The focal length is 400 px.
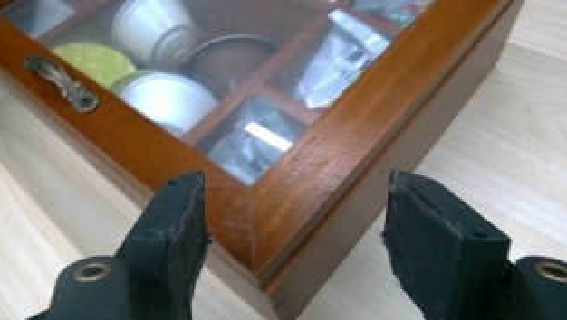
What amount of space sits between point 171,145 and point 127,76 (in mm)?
63

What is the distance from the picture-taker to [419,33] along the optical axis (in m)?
0.163

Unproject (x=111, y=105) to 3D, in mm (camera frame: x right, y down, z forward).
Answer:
(-70, -22, 157)

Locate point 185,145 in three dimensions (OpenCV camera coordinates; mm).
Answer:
(-36, -5, 141)

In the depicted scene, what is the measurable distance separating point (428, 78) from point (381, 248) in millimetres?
75

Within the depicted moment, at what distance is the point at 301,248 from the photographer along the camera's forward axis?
0.407 feet

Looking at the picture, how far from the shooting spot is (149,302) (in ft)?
0.226

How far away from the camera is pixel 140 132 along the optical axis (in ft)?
0.480

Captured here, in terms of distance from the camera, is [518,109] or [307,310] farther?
[518,109]

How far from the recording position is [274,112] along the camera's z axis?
0.521 feet

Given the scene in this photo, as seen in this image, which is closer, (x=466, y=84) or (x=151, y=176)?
(x=151, y=176)

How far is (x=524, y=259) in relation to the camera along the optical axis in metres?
0.069

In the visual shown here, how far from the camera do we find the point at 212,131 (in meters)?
0.157

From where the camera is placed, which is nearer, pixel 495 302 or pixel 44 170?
pixel 495 302

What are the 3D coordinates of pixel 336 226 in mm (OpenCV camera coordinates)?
(18, 23, 136)

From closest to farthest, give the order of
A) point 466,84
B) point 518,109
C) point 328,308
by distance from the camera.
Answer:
1. point 328,308
2. point 466,84
3. point 518,109

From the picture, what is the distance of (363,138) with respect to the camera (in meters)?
0.134

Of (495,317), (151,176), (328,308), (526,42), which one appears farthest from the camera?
(526,42)

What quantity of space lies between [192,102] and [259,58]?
0.038 metres

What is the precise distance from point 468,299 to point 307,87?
0.368 feet

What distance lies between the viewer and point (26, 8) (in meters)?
0.227

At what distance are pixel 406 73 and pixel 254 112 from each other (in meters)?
0.060

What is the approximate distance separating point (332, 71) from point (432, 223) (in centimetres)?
10.6
